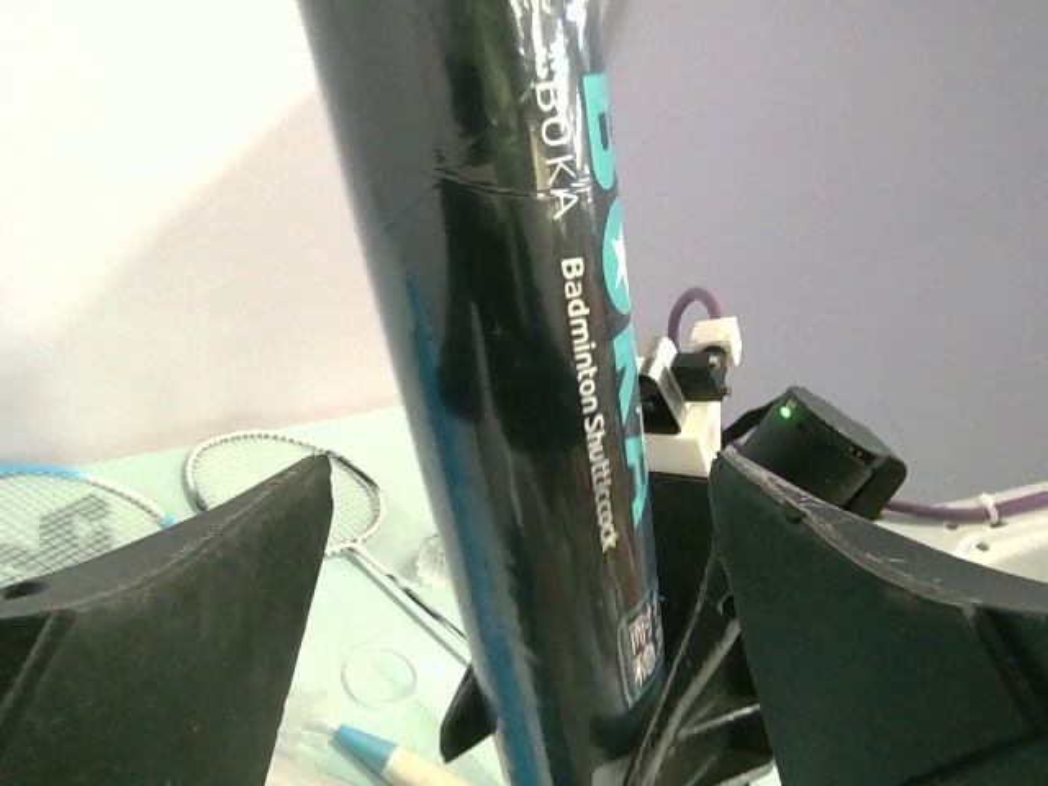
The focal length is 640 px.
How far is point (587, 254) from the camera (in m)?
0.14
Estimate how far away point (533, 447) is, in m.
0.15
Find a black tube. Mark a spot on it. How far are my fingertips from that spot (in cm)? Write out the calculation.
Where the fingertips would meet: pixel (521, 474), depth ~ 14.9 cm
Black tube: pixel (467, 105), depth ~ 12.5 cm
Forward = object depth - fingertip depth = 12.5 - 14.9 = -2.4 cm
Right of the fingertips ~ -1.0 cm
Down from the fingertips ~ -7.5 cm
Straight-line distance = sqrt(forward**2 + right**2 + down**2) = sqrt((-2.4)**2 + (-1.0)**2 + (-7.5)**2) = 7.9 cm
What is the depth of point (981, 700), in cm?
6.2
